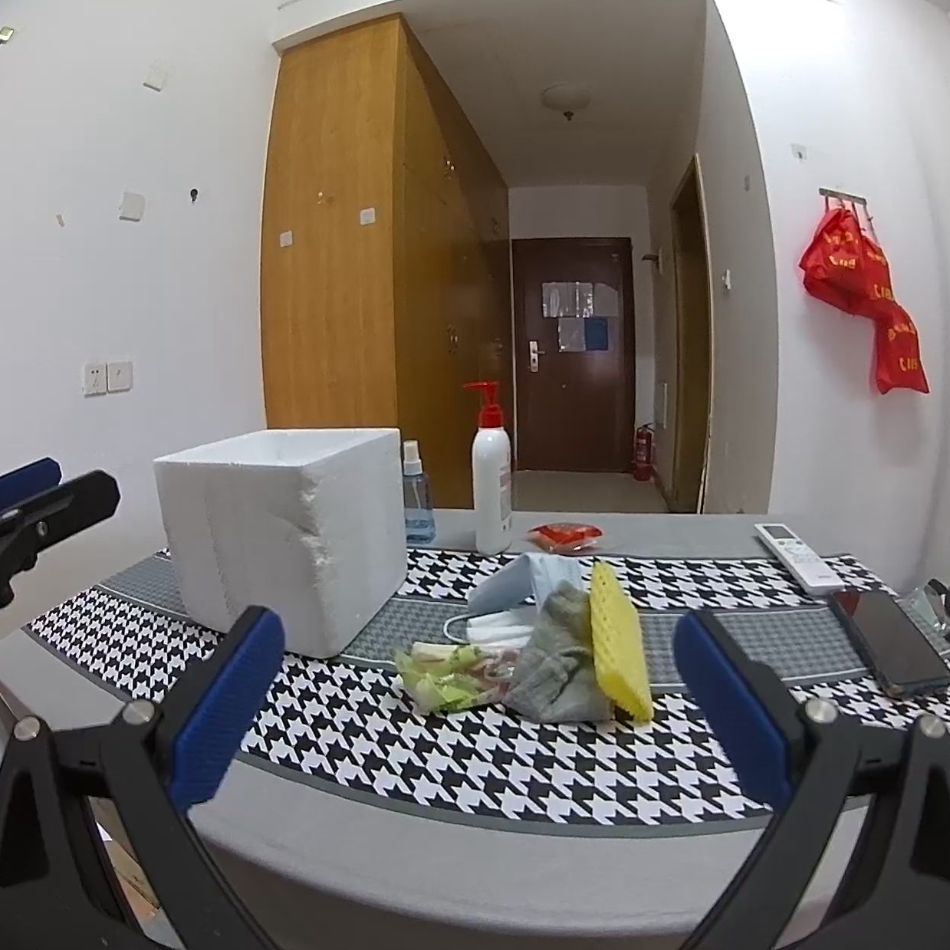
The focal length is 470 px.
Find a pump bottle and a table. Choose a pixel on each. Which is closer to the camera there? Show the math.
Pump bottle: at (491, 483), depth ≈ 52.9 cm
Table: at (554, 859), depth ≈ 16.9 cm
Compare the depths: 16.9 < 52.9
Closer: table
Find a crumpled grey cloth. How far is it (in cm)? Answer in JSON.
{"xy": [558, 667], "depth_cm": 28.6}
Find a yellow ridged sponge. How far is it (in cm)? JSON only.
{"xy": [619, 655], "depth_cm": 26.1}
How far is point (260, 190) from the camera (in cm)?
151.1
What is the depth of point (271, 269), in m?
1.61
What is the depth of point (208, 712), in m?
0.07
